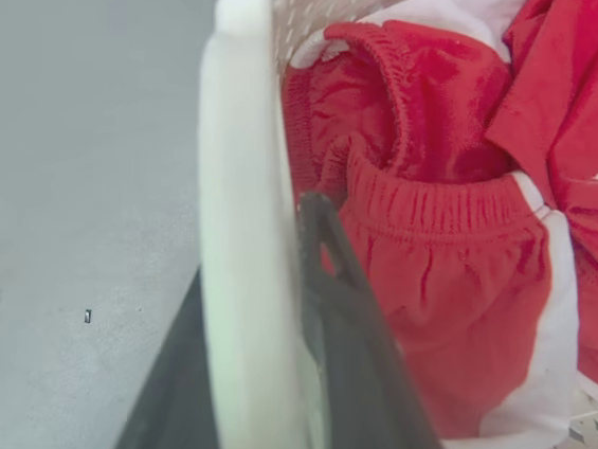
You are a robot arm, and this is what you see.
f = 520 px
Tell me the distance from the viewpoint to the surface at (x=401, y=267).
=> Approx. 17.4cm.
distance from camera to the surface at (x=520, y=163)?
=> Approx. 18.1cm.
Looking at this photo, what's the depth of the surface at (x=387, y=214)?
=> Approx. 17.2cm.
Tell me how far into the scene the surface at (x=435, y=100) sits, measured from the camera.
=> Approx. 18.6cm.
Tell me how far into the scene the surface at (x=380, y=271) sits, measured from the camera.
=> Approx. 17.4cm.
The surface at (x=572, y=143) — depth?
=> Approx. 18.7cm.
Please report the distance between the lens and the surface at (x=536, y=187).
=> Approx. 17.9cm.
